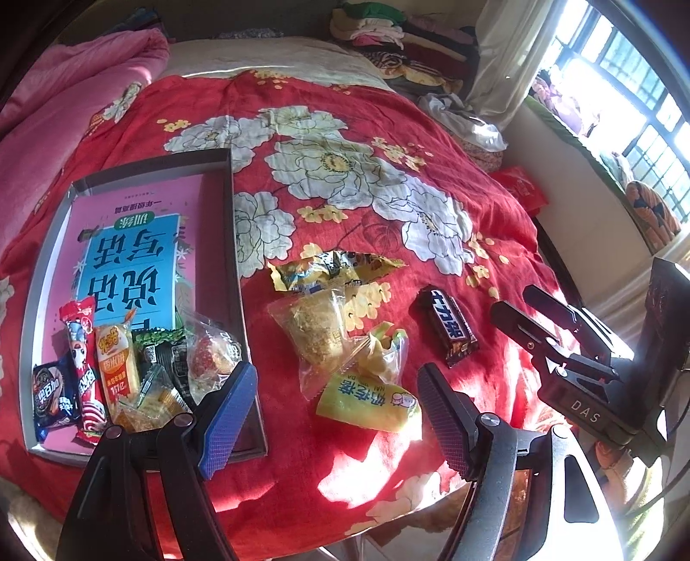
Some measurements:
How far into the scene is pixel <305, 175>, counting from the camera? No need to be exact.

Along the camera's viewing axis, pixel <305, 175> is 292 mm out.

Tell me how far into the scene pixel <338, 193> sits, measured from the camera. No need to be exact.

The estimated depth of pixel <338, 193> from the camera is 282 mm.

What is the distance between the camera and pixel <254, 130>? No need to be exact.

Seen from the camera, pixel <254, 130> lies at a depth of 319 mm.

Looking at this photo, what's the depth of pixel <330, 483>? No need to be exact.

The depth of pixel <330, 483> is 157 mm.

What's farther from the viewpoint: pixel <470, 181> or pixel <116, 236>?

Between pixel <470, 181> and pixel <116, 236>, the more distant from the lens is pixel <470, 181>.

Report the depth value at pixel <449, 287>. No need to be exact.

The picture puts pixel <449, 287> at a depth of 269 mm.

